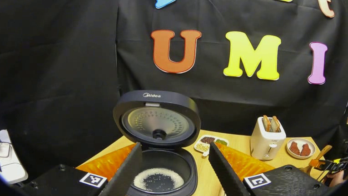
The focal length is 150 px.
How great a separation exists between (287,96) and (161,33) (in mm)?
890

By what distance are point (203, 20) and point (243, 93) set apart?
1.762ft

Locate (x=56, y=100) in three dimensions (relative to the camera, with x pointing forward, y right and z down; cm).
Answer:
(64.3, -68.8, 4.0)

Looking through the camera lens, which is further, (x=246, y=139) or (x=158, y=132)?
(x=246, y=139)

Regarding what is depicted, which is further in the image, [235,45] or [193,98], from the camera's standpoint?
[193,98]

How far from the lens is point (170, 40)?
0.806 metres

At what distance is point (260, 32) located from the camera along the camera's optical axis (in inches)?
24.20

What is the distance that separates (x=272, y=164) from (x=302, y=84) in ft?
1.840

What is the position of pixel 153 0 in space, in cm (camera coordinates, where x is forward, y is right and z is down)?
(74.9, -14.2, -71.6)

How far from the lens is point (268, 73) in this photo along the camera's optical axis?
2.218 ft

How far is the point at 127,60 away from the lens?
0.899m

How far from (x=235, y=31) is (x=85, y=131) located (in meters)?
1.180

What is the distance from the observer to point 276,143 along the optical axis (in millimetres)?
429

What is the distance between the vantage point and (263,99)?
0.724 meters

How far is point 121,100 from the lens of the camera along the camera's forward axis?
0.985 ft

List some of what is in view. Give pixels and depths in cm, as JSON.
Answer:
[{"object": "dark round rice cooker", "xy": [159, 178], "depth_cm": 39.0}]

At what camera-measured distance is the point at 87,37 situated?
2.278 ft

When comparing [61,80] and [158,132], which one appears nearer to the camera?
[158,132]
